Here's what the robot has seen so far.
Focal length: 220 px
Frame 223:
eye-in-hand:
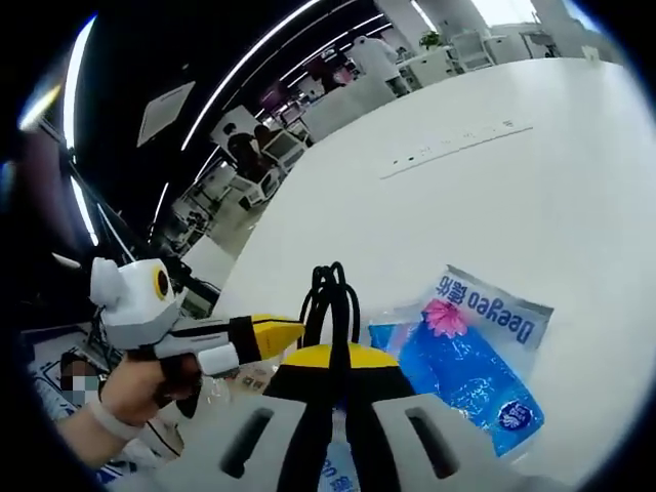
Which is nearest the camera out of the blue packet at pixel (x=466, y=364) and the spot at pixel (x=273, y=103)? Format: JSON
{"value": "blue packet at pixel (x=466, y=364)"}
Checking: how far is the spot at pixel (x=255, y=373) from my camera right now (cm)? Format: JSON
{"value_cm": 19.6}
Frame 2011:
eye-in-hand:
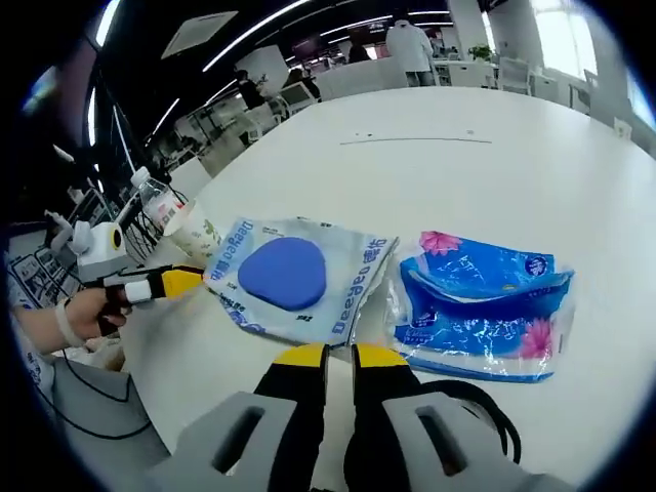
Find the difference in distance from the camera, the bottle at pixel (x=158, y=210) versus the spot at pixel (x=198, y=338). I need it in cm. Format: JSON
{"value_cm": 4.0}
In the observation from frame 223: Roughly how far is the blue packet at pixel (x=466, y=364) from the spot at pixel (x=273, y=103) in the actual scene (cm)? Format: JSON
{"value_cm": 374.0}
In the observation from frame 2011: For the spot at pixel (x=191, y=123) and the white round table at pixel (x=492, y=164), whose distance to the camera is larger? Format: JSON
{"value": "spot at pixel (x=191, y=123)"}
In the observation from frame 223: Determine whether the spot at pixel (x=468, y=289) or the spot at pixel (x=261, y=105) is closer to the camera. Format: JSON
{"value": "spot at pixel (x=468, y=289)"}
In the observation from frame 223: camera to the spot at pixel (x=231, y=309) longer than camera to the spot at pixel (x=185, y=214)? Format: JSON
{"value": false}
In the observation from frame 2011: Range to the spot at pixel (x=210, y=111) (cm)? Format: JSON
{"value_cm": 375.9}
